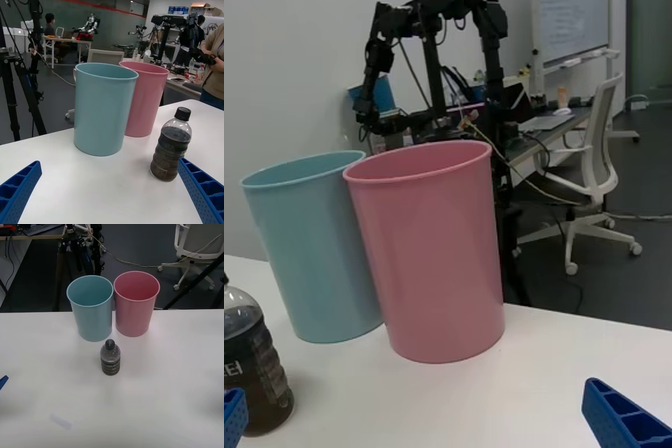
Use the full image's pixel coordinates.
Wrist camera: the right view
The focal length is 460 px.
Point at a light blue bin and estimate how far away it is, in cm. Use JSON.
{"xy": [313, 244], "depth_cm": 54.8}
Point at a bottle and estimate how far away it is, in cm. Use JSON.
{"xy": [238, 349], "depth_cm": 42.8}
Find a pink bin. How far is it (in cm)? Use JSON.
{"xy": [433, 246], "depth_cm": 46.3}
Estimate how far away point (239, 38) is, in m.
1.669
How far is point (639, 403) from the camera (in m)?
0.421
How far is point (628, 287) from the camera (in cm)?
214.5
